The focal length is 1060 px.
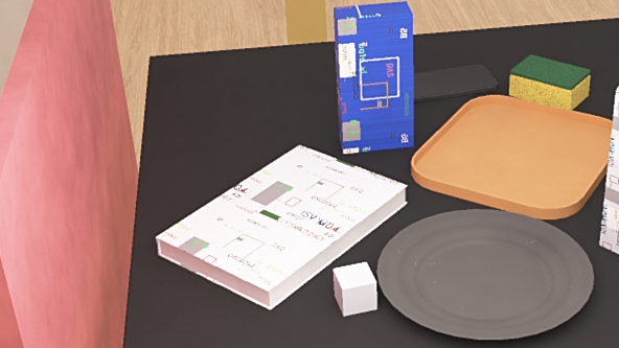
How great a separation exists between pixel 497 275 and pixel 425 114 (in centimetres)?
34.8

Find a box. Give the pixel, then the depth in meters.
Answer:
(374, 76), 1.223 meters

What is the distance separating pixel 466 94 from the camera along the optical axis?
4.532 ft

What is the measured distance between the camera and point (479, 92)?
138.4 centimetres

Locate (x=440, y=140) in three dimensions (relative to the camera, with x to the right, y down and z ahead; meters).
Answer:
(0.159, -0.041, 1.282)

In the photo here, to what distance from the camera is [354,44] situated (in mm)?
1199

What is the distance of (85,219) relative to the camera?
1123mm

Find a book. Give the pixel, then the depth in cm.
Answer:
(282,225), 111.2 cm

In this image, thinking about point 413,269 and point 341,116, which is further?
point 341,116

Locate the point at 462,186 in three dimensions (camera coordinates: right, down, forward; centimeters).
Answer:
(17.3, 1.4, 119.2)

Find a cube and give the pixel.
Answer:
(354, 288)

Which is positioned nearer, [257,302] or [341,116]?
[257,302]

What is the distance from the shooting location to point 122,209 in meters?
1.427

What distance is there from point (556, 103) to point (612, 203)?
1.001ft

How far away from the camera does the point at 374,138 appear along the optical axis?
126.6 cm

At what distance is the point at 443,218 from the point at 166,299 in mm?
298

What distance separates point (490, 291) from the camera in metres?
1.028

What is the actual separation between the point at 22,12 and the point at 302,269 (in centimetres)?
202.0

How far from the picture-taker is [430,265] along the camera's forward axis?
42.06 inches

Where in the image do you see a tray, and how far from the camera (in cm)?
(517, 157), 123.9 cm
